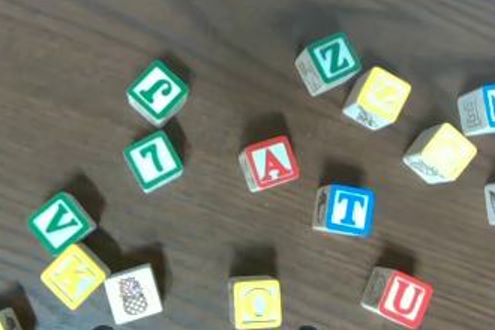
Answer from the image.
Q1. From the camera's view, does putting your hand on the right side of the yellow cube at (381, 90) and pushing move the yellow cube at (381, 90) toward the yellow-faced cube at (78, 272)?
Options: no | yes
A1. yes

Q2. In a mirrored copy of this image, which would be further left, the yellow-faced cube at (78, 272) or the yellow cube at (381, 90)?
Options: the yellow cube | the yellow-faced cube
A2. the yellow cube

